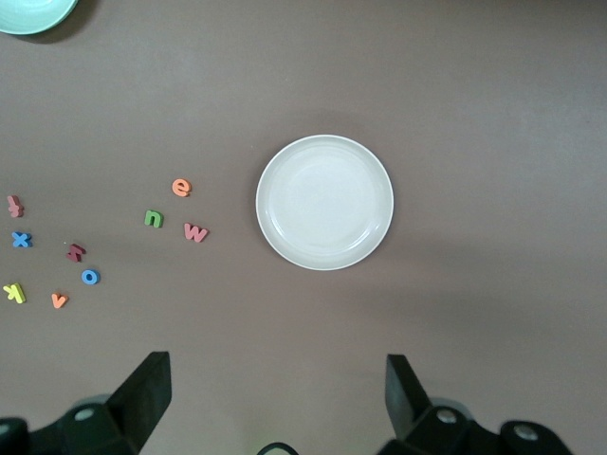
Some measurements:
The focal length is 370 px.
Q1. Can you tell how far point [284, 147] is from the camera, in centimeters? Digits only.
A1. 54.3

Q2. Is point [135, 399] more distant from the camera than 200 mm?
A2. Nope.

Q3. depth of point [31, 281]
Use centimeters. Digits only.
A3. 60.3

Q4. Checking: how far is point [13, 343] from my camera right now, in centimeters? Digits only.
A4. 63.0

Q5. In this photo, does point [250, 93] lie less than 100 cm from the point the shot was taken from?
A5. Yep.

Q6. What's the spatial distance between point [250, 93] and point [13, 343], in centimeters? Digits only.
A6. 59.0

